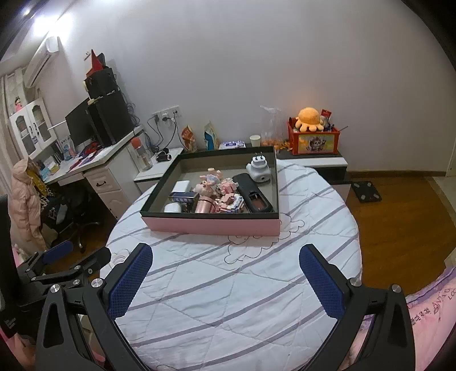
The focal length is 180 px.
Query: Write the position of the white plug adapter relative to the camera as x, y, z, in inches, using the axes x right, y down, z forward.
Result: [3.2, -2.4, 15.8]
Query: in camera coordinates (x right, y down, z forward), what is the position of the black remote? use inches.
Result: [2.4, -0.2, 14.9]
